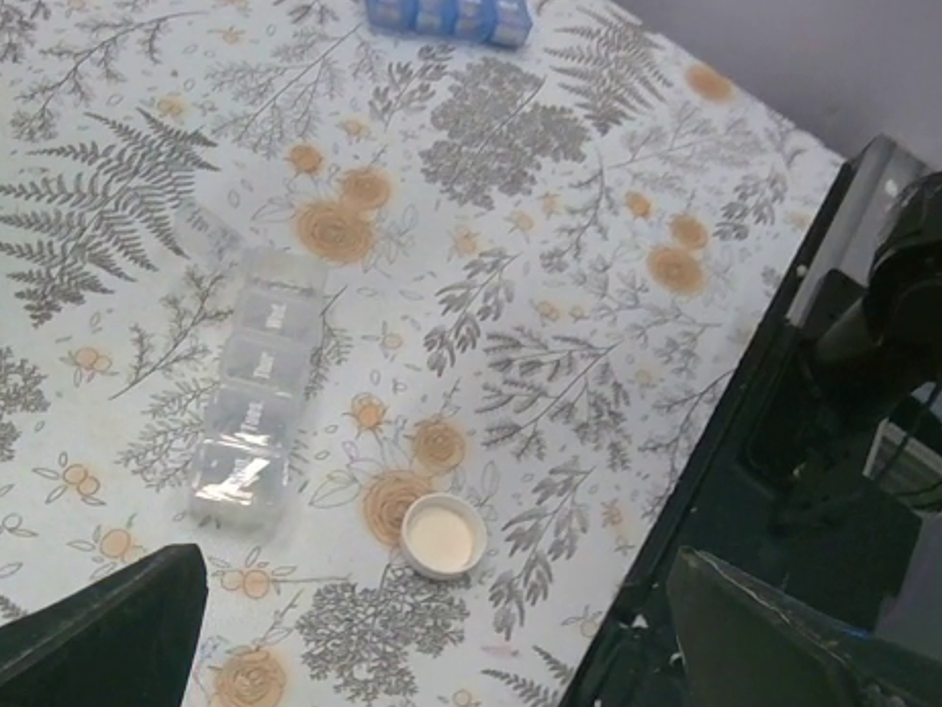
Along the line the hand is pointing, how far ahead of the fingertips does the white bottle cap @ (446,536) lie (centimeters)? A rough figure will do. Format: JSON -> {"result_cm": 14}
